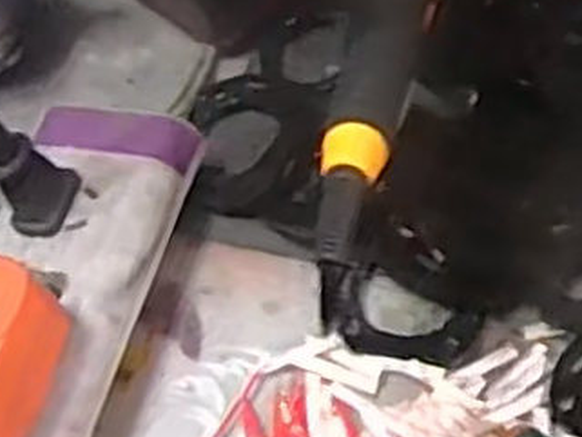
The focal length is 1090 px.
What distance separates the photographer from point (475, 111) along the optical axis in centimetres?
41.0

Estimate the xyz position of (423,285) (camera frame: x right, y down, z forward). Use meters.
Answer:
(0.049, 0.025, 0.397)

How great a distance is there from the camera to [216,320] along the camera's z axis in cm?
39.2

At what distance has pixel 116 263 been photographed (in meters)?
0.370

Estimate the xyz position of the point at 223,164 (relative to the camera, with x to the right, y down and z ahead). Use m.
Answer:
(-0.025, -0.021, 0.419)

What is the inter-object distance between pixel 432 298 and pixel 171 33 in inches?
6.29

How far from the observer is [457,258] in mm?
392

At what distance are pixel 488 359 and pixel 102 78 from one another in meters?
0.194

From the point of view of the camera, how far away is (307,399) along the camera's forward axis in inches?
14.64

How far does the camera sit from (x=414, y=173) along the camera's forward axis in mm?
402

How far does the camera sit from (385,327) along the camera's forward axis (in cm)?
38.5

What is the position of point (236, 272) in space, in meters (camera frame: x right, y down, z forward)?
(-0.020, 0.020, 0.403)

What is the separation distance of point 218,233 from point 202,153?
0.030 meters

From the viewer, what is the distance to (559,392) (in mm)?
369

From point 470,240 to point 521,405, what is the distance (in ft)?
0.209

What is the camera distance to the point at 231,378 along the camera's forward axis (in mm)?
380

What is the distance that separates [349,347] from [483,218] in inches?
2.70
